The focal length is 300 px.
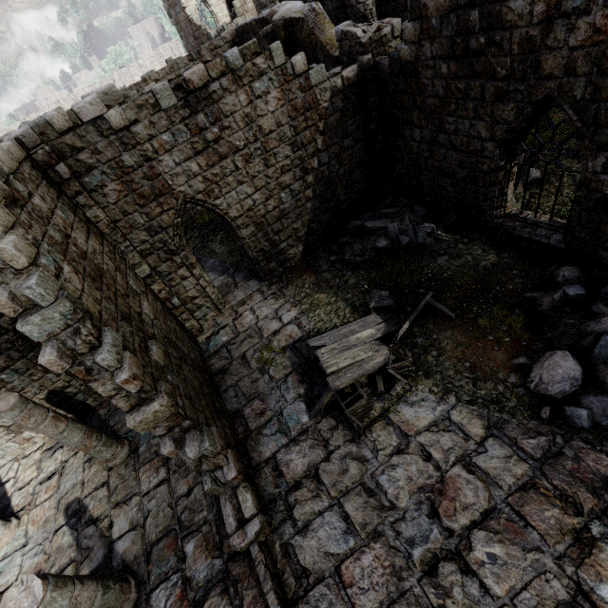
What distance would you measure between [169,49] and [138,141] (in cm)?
4856

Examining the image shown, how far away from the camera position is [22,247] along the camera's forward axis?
4336 mm

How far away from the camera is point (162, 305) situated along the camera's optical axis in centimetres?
930

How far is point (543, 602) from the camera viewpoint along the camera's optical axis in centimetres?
435

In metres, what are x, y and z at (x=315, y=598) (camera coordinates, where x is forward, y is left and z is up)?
(5.25, -0.20, -5.07)

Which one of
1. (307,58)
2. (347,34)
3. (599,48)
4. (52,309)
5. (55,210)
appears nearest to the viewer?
(52,309)

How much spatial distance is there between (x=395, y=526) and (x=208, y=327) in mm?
8181

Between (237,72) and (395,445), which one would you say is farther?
(237,72)

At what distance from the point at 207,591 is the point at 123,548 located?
2.51 m

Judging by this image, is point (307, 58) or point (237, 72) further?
point (307, 58)

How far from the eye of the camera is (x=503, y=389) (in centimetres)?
636

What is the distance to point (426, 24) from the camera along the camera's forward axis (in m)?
6.93

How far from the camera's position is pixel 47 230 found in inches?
210

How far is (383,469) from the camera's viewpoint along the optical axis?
6.20 m

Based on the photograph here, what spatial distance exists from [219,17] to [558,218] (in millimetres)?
30442

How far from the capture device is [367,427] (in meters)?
6.88

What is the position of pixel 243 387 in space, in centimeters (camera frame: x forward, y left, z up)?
(882, 175, -241)

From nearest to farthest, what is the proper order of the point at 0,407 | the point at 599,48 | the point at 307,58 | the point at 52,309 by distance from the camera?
the point at 52,309, the point at 599,48, the point at 0,407, the point at 307,58

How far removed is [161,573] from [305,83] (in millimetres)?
12516

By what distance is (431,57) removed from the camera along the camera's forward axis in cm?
728

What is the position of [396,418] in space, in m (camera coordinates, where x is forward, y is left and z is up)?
(6.79, -2.07, -2.56)

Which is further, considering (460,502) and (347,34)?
(347,34)

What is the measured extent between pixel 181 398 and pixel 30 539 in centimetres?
656
